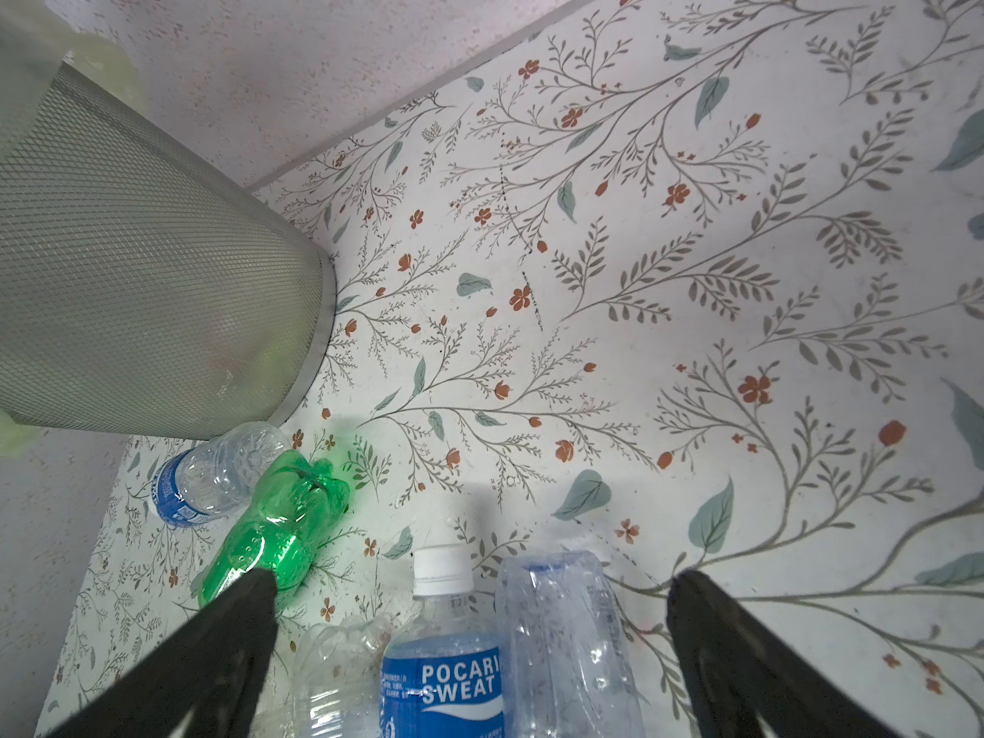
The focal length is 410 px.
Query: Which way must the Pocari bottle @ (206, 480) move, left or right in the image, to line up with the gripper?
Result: Right.
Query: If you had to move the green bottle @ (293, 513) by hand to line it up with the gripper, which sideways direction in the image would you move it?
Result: Right.
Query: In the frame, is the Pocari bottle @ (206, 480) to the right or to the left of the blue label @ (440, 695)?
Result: Left.
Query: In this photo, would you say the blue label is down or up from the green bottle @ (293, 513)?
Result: Down.
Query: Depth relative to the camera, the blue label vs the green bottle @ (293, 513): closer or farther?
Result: Closer.
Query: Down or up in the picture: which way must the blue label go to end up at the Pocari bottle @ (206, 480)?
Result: Up.
